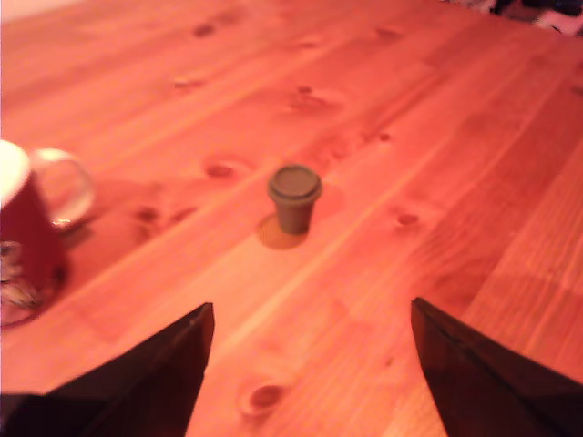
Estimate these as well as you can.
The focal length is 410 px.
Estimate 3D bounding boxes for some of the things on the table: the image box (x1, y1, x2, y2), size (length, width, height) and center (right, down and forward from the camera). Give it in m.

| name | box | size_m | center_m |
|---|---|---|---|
| small brown cup | [268, 165, 322, 234] | [0.032, 0.031, 0.041] | [0.003, -0.008, 0.277] |

